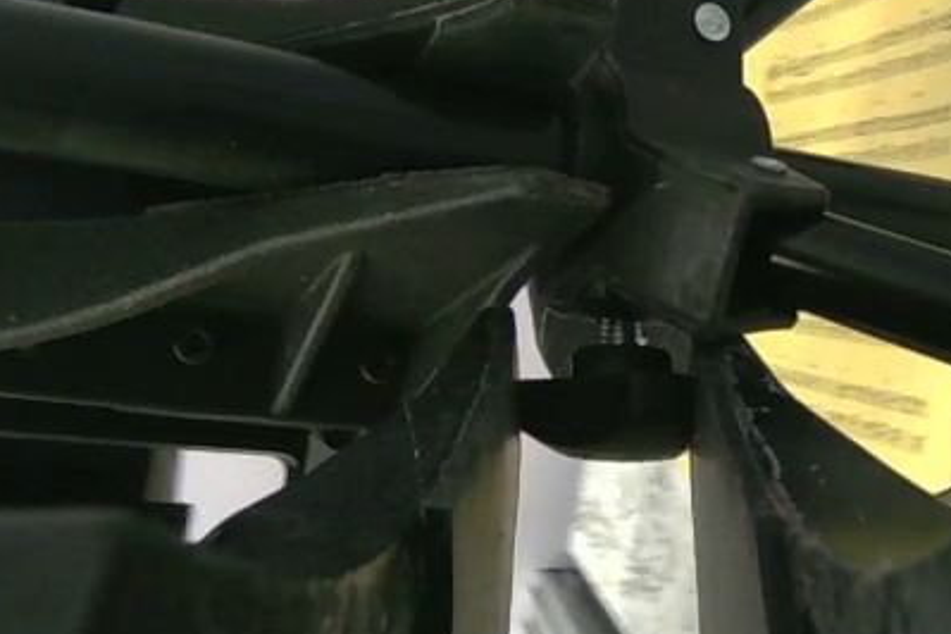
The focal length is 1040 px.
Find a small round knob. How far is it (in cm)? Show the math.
Position in the image: (616, 415)
Endpoints: (607, 344), (607, 461)
Size in pixels = 461 - 344 = 117 px
Actual size ≈ 1.6 cm
Distance from the camera = focal length * actual size / size in pixels = 1040 * 1.6 / 117 = 14.2 cm
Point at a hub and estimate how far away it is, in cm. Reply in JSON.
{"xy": [680, 134], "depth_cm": 14.8}
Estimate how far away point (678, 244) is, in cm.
14.0
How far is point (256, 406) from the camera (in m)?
0.164
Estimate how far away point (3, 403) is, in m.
0.158
